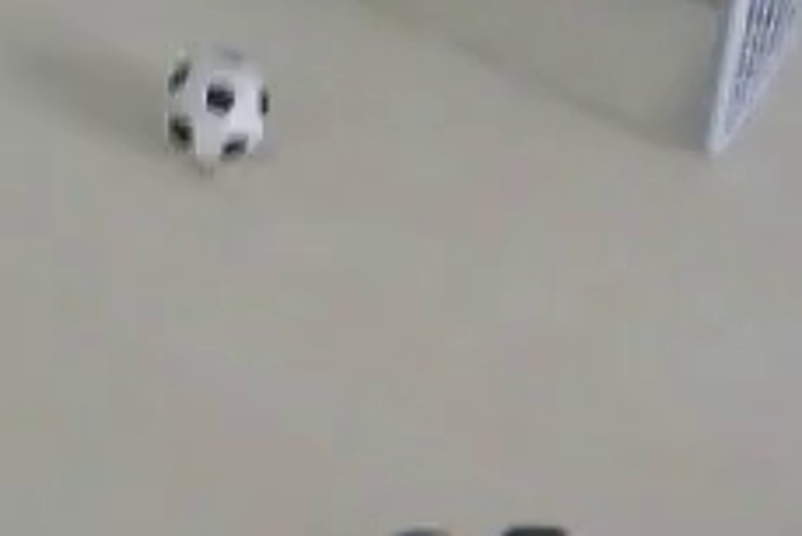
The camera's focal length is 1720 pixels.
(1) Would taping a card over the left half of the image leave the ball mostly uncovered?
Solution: no
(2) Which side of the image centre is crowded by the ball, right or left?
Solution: left
